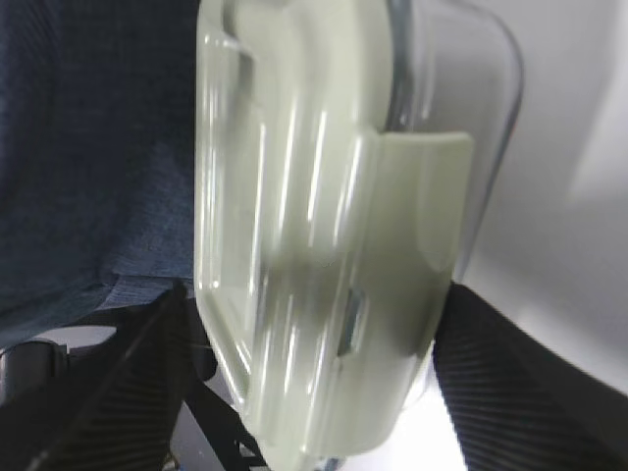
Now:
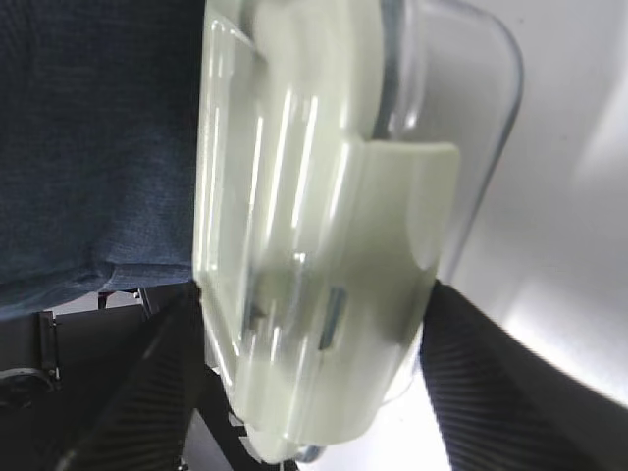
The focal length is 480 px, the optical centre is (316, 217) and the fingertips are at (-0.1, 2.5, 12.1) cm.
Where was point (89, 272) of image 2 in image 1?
[95, 281]
